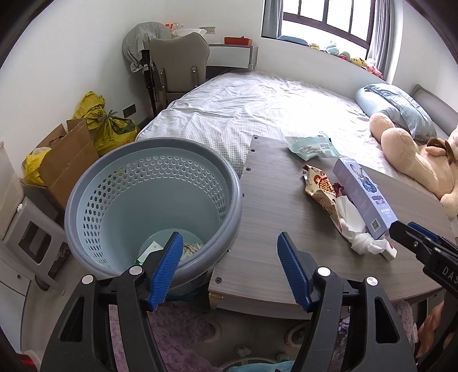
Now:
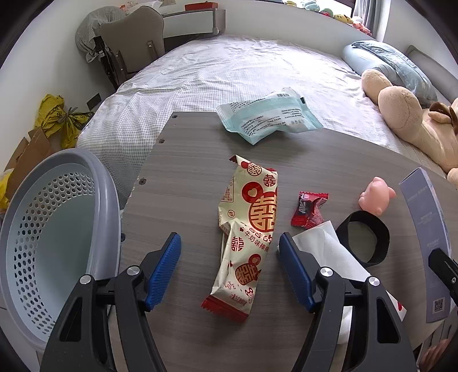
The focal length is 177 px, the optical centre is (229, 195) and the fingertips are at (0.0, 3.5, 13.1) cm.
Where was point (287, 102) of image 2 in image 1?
[323, 140]
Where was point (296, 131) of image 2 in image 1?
[326, 156]
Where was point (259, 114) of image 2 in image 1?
[309, 145]
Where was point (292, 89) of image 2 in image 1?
[324, 132]
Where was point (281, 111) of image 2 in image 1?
[320, 145]
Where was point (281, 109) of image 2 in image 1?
[320, 144]
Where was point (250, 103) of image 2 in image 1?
[304, 138]
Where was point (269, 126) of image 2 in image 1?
[313, 152]
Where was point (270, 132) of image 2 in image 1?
[314, 155]
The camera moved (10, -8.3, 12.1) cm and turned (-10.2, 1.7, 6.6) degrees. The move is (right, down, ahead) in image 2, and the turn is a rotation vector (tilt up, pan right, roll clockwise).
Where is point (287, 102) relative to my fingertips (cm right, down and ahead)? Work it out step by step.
Same point in image 1: (323, 140)
Lens distortion: too large to triangulate
Depth ≈ 17.3 cm
Right of the camera ≈ 6.5 cm
Down from the camera ≈ -10.6 cm
Offset = (right, down, depth) − fingertips = (6.5, -10.6, 17.3) − (0.0, 3.5, 13.1) = (6.5, -14.1, 4.2) cm
If I closed now, would that point be between the fingertips? no
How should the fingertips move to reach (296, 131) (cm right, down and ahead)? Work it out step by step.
Same point in image 1: (326, 156)
Lens distortion: too large to triangulate
Depth ≈ 17.7 cm
Right of the camera ≈ 7.4 cm
Down from the camera ≈ -7.1 cm
Offset = (right, down, depth) − fingertips = (7.4, -7.1, 17.7) − (0.0, 3.5, 13.1) = (7.4, -10.6, 4.6) cm
If I closed now, would that point be between the fingertips? no
